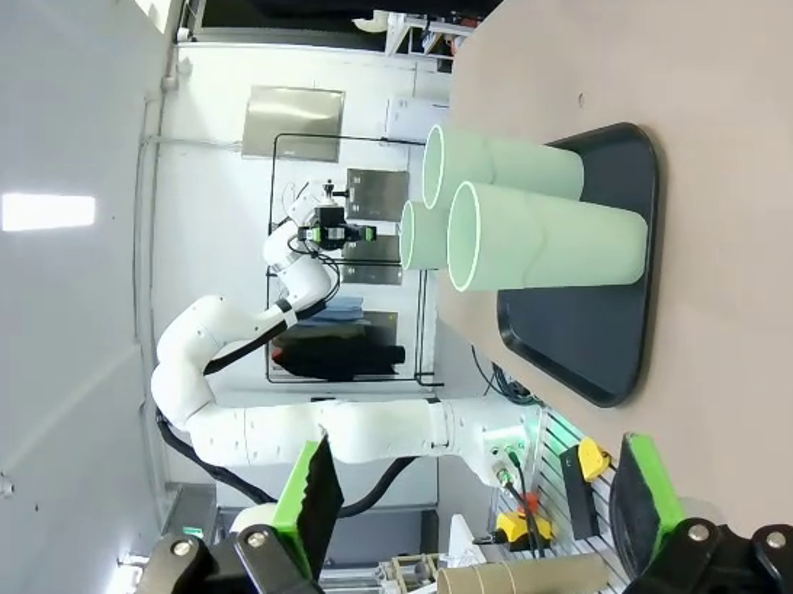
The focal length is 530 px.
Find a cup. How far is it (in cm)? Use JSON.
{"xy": [458, 154], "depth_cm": 48.2}
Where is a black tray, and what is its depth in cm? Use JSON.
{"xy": [581, 333], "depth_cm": 54.0}
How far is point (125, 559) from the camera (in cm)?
309.1
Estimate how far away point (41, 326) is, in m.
2.185
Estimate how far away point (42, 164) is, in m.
2.061
